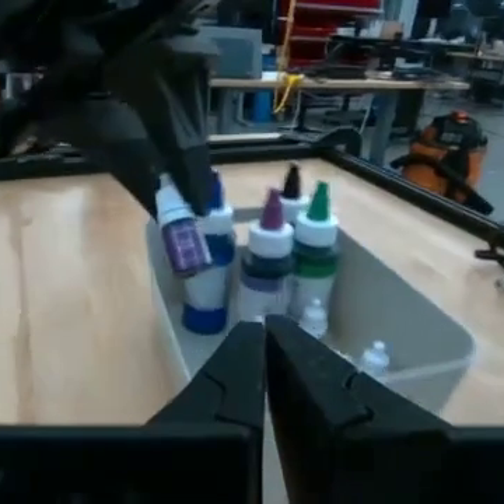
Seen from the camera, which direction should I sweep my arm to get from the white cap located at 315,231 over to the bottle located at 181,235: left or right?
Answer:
Left.
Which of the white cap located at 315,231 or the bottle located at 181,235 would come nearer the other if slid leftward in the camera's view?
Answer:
The white cap.
